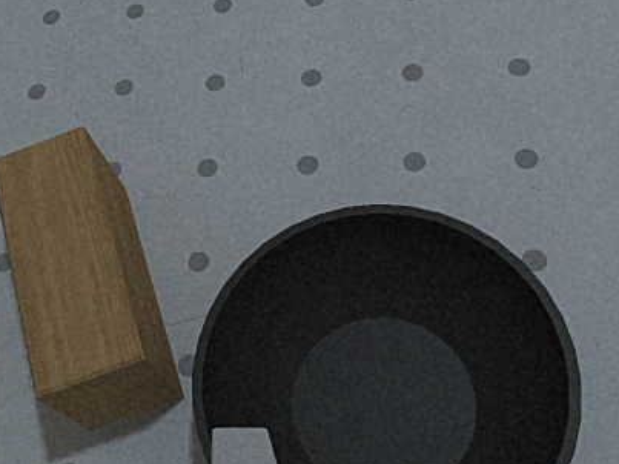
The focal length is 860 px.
<question>closest to cam between the surface at [212, 261] and the block at [82, 283]? Answer in JSON.</question>
<answer>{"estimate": "block at [82, 283]"}</answer>
<question>Depth reading at the bowl at [397, 380]? Report lengths in inches. Answer in JSON.</question>
<answer>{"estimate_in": 10.7}</answer>
<question>Compare the depth of the surface at [66, 438] and the surface at [36, 364]. Which is farther? Answer in JSON.</question>
<answer>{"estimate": "surface at [66, 438]"}</answer>
<question>How far from the camera would you say the surface at [43, 72] is? Report lengths in inches. Answer in JSON.</question>
<answer>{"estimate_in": 13.5}</answer>
<question>What's the camera depth reading for the surface at [126, 172]? Report lengths in inches. Answer in JSON.</question>
<answer>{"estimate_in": 12.5}</answer>
